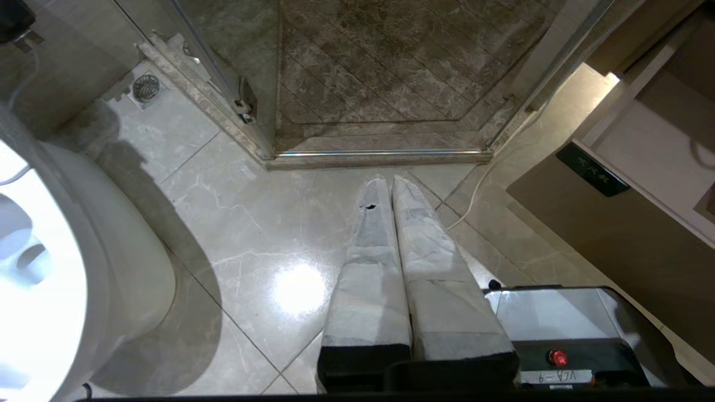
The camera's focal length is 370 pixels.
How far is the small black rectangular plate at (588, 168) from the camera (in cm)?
49.3
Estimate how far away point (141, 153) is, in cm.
99.3
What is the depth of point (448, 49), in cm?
103.7
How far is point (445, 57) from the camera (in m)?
1.030
